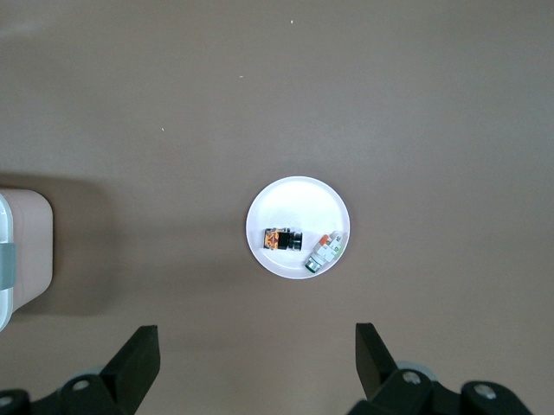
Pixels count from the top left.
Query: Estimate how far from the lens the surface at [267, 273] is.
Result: 619 mm.
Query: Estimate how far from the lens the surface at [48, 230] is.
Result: 584 mm.
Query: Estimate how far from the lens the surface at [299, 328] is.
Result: 629 mm.
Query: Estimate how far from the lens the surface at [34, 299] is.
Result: 619 mm.
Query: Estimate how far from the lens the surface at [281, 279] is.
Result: 620 mm.
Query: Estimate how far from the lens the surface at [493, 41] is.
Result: 583 mm.
